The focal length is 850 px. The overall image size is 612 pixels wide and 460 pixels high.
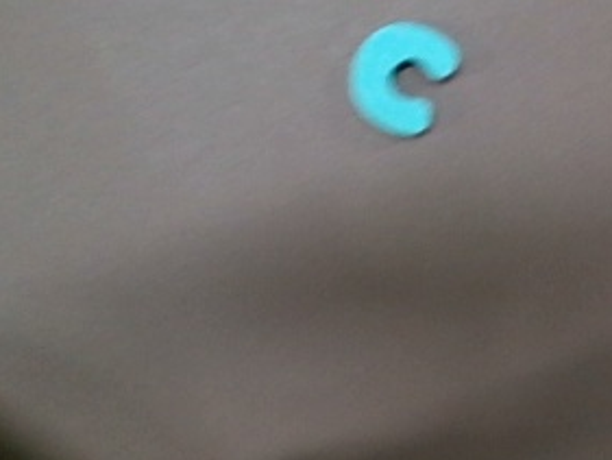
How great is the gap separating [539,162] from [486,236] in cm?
2.2

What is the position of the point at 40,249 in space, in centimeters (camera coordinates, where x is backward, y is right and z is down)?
(-21.3, -6.1, 0.5)

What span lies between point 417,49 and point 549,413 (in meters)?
0.10

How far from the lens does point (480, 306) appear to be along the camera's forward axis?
0.20m

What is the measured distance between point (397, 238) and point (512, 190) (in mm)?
30

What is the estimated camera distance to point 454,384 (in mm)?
207

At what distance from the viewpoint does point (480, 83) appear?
19.9 cm

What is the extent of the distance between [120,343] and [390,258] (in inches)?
2.69

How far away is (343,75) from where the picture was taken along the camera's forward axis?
20.2 cm

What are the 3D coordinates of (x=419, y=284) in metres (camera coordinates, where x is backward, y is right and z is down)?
(-0.205, 0.028, 0.013)

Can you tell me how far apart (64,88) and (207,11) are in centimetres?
3.8

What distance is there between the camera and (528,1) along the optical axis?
19.5 centimetres

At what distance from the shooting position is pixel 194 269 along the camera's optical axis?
210 millimetres

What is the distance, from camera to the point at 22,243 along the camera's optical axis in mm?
213

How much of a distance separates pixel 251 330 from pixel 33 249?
0.05 meters

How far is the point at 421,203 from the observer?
20.3 cm

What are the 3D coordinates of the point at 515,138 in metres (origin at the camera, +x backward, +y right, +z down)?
(-0.199, 0.051, -0.022)

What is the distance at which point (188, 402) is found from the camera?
21.4 cm
